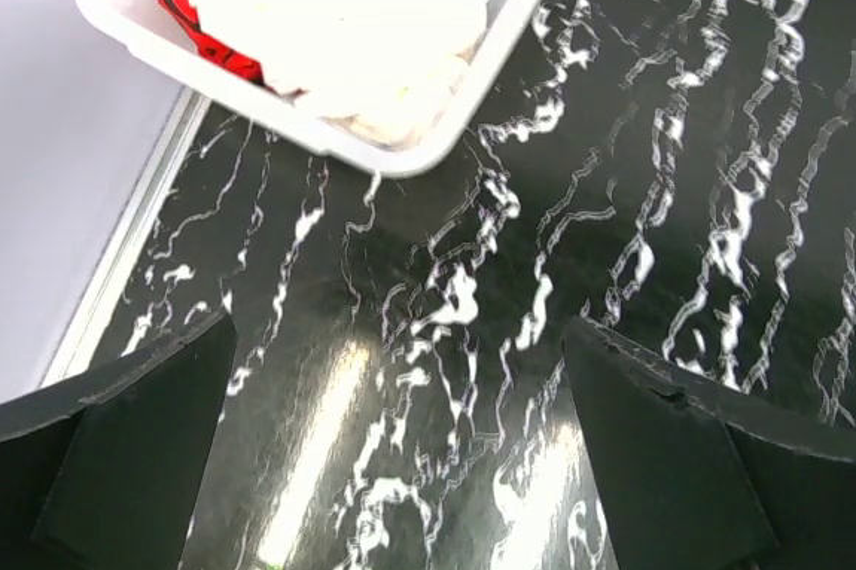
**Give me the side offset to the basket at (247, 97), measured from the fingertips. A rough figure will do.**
left 4 in

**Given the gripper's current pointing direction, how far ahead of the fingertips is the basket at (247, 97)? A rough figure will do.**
8 in

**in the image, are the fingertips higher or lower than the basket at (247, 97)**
lower

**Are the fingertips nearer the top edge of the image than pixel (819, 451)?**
yes

